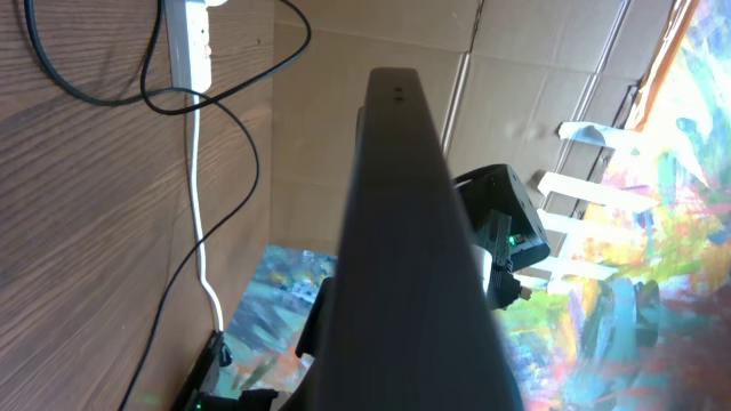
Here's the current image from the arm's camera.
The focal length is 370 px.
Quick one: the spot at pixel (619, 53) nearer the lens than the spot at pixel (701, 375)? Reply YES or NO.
YES
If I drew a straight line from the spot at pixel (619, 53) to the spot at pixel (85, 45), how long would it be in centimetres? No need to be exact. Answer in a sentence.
I'd say 99 cm.
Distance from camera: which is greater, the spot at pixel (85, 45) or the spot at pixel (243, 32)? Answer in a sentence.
The spot at pixel (243, 32) is further away.
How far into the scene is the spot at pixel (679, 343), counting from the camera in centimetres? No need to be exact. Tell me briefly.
Depth: 125 cm.
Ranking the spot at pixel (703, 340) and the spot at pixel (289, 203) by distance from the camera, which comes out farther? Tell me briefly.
The spot at pixel (703, 340).
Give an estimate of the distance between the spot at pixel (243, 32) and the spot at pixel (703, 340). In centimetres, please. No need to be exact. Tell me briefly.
Around 166 cm, point to point.
